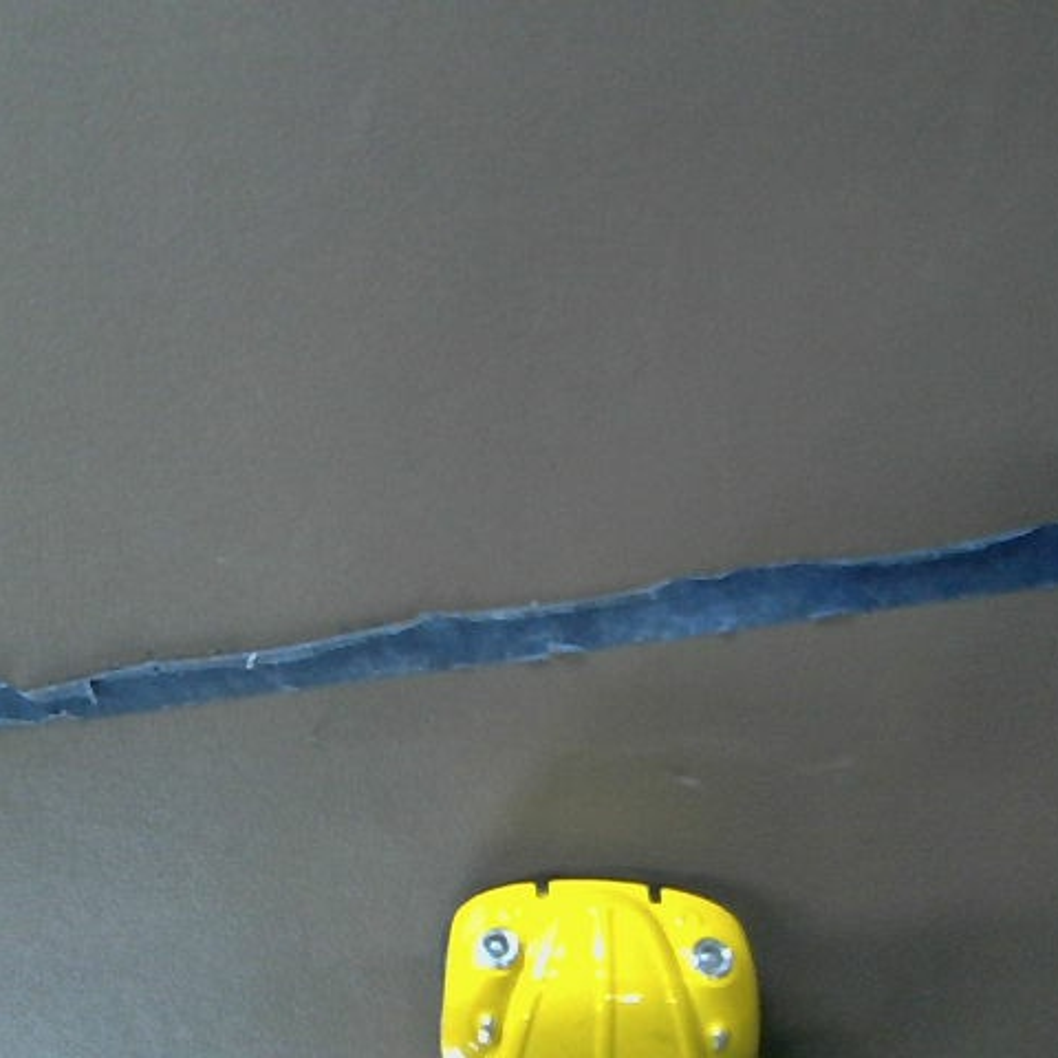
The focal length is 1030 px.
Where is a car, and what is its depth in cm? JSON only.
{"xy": [565, 968], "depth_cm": 14.9}
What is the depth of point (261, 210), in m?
0.14
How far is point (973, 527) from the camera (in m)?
0.15
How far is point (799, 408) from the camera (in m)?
0.15
